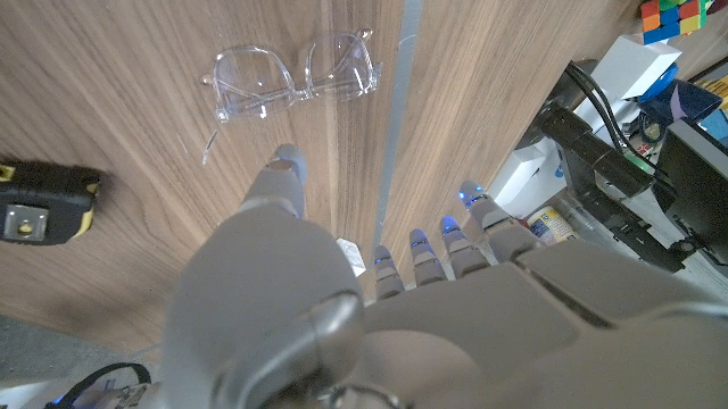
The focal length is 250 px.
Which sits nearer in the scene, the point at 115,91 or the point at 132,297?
the point at 115,91

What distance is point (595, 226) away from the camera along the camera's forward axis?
91.6 centimetres

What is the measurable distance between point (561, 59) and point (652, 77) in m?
0.23

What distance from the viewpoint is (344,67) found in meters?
0.23

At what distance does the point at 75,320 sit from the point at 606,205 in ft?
3.13

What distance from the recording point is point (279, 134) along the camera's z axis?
256 mm

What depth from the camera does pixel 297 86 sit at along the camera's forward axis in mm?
229

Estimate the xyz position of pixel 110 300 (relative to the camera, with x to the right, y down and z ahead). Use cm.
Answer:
(-33.6, 10.2, 33.4)

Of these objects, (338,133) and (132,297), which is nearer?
(338,133)

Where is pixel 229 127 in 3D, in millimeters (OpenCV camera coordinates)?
(-125, -76, 232)

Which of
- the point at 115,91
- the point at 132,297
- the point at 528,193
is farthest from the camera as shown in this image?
the point at 528,193

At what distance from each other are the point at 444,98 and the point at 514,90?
0.389 feet

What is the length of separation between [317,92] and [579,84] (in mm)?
416

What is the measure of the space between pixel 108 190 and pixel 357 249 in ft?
1.13

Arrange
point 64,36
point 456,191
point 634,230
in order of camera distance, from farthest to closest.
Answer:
point 634,230 > point 456,191 > point 64,36

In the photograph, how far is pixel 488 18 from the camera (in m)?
0.25

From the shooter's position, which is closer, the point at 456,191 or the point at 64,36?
the point at 64,36

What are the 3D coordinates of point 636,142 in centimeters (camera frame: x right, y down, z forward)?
(76.3, -19.3, 71.0)

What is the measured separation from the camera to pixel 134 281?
327 mm

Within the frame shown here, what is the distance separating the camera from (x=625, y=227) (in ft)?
1.86

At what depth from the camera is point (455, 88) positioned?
0.992ft

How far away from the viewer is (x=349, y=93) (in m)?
0.25

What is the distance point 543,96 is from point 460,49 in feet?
0.66
